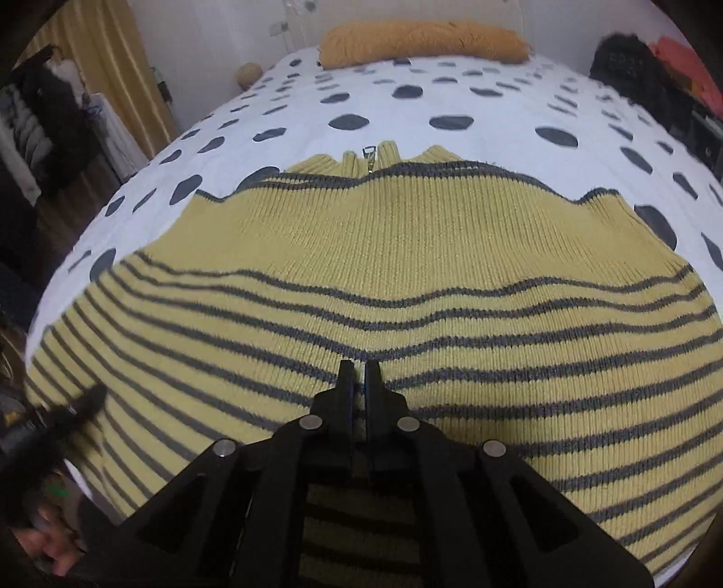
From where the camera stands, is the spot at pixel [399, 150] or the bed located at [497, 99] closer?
The spot at pixel [399, 150].
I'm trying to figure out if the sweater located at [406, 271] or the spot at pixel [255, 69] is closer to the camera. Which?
The sweater located at [406, 271] is nearer the lens.
